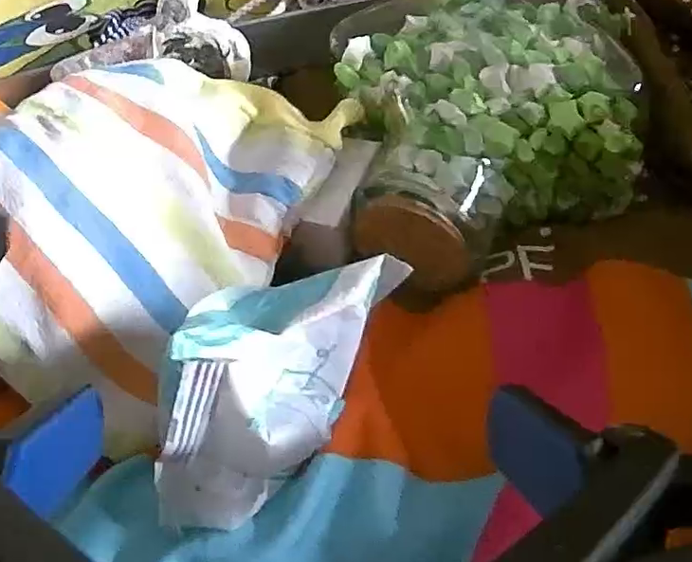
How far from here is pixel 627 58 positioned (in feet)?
0.794

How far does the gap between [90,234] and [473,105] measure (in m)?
0.150

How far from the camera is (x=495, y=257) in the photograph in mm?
262

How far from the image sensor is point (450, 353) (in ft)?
0.747

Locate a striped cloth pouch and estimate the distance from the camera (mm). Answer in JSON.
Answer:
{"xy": [135, 182], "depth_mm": 227}

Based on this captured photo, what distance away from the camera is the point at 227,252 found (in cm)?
23.8

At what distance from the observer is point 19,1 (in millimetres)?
490

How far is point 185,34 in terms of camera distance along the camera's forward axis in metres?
0.300

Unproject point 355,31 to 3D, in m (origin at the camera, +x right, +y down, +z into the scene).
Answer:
(0.005, -0.109, 0.297)

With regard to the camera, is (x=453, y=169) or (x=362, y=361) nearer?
(x=362, y=361)

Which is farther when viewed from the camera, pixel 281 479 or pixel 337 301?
pixel 281 479

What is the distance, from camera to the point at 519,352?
223mm

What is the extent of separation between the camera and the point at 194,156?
0.810ft

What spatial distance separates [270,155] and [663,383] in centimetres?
16.3

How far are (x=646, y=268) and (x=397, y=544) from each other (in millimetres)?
136

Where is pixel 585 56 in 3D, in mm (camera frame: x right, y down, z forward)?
(98, -89, 263)

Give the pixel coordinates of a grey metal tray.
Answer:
(324, 18)

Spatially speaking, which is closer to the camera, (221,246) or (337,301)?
(337,301)

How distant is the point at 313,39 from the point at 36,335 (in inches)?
8.42
